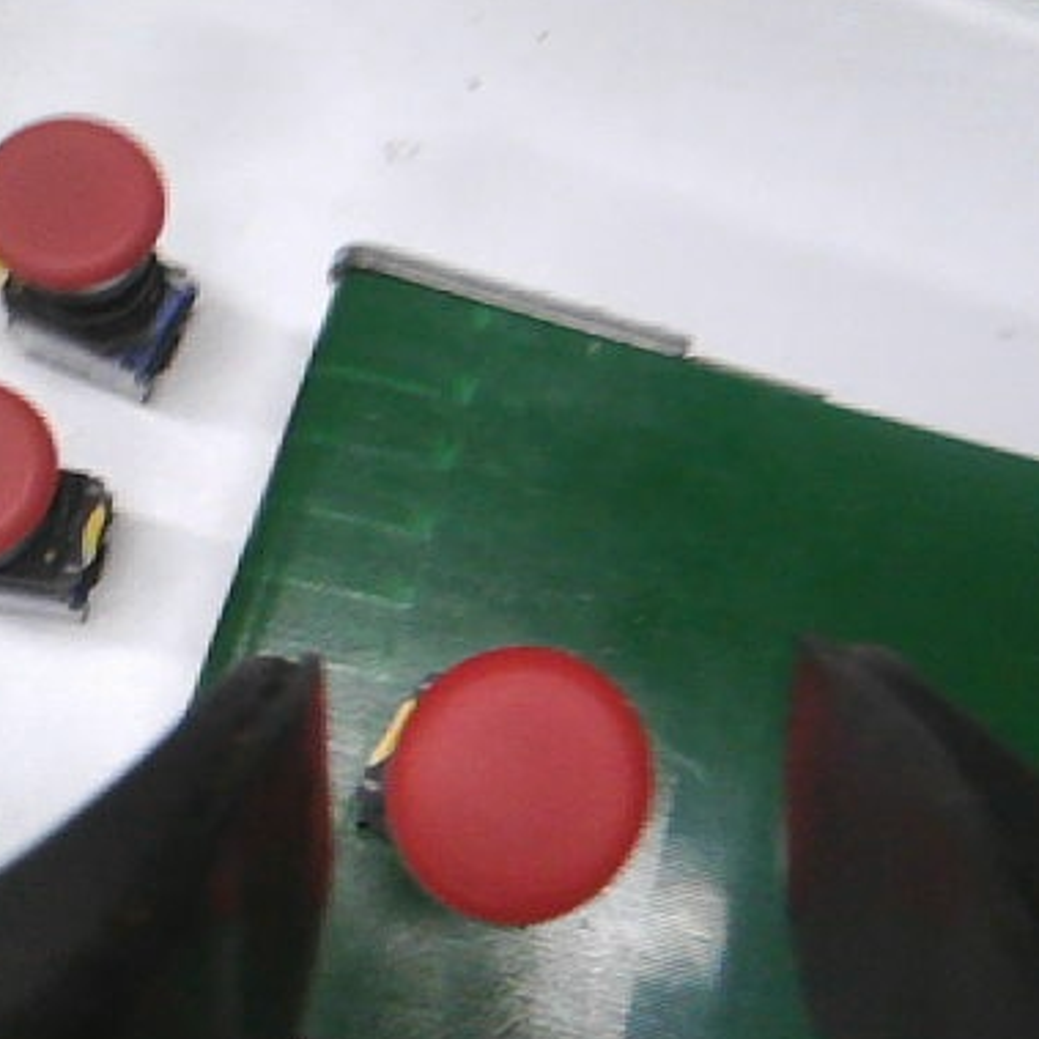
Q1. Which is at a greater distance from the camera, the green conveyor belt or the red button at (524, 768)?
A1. The green conveyor belt

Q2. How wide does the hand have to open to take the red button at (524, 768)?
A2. 3.6 centimeters

